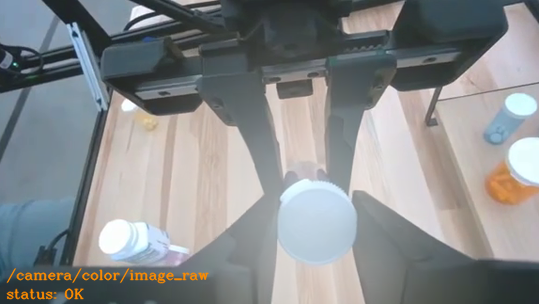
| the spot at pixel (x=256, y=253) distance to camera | 6.6 cm |
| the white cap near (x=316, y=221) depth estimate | 9.3 cm |
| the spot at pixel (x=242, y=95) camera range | 14.0 cm |
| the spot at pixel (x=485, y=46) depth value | 13.5 cm |
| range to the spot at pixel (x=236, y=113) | 14.3 cm |
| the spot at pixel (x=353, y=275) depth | 34.4 cm |
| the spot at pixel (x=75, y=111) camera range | 168.1 cm |
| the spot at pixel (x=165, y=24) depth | 62.0 cm |
